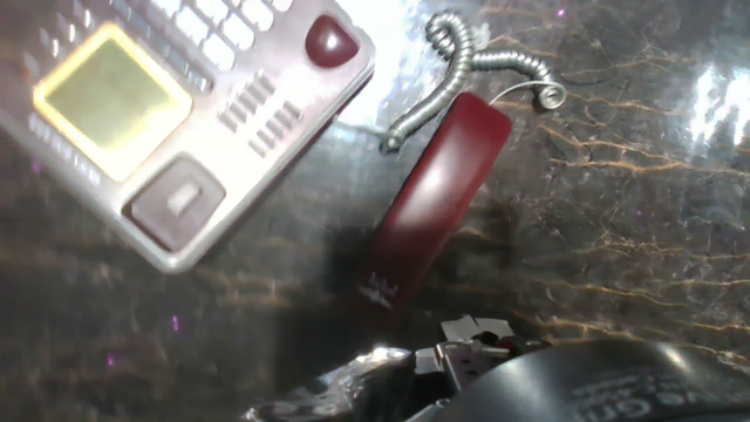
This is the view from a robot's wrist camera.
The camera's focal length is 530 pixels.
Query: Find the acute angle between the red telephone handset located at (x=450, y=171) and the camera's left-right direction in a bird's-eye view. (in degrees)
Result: 59
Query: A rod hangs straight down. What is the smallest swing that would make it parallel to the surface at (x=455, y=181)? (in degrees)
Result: 85
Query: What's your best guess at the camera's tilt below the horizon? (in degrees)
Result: 82
